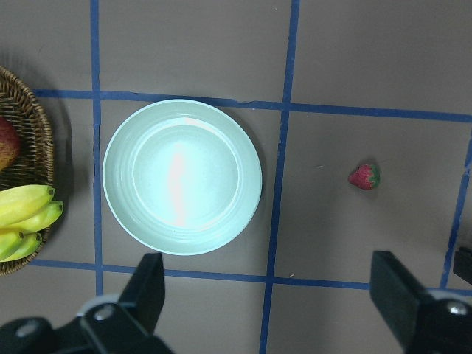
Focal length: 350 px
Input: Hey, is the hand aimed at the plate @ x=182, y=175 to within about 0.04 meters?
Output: No.
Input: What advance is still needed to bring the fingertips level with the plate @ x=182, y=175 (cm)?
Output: 28.7
